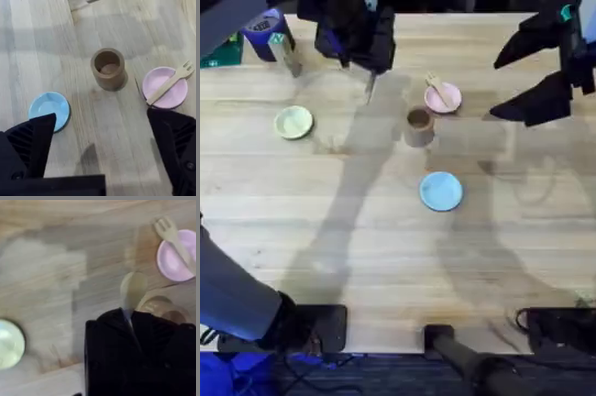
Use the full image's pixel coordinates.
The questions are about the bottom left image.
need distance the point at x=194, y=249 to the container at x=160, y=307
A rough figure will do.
Best guess: 12 cm.
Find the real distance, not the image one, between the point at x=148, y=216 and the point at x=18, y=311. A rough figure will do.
About 26 cm apart.
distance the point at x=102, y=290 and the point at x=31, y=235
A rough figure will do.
Approximately 14 cm.
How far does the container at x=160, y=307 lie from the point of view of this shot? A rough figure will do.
Estimated at 29 cm.
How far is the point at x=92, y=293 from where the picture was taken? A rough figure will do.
Somewhere near 33 cm.
